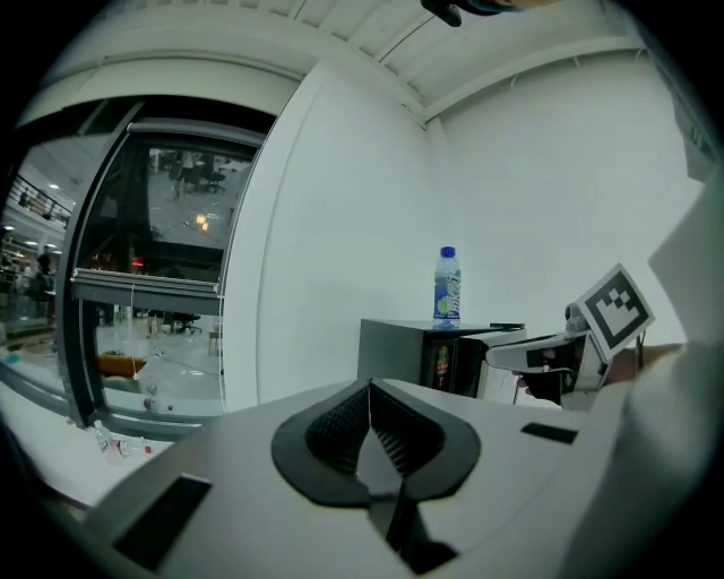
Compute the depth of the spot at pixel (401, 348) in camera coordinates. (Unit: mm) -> Approximately 360 millimeters.
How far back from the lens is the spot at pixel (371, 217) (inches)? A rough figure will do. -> Estimated at 27 inches.
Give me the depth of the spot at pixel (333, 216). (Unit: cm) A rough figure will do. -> Close to 59 centimeters.
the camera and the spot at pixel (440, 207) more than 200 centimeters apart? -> no
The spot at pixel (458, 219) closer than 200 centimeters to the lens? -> yes
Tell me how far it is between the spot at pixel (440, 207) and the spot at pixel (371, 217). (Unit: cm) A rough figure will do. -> ~61 centimeters
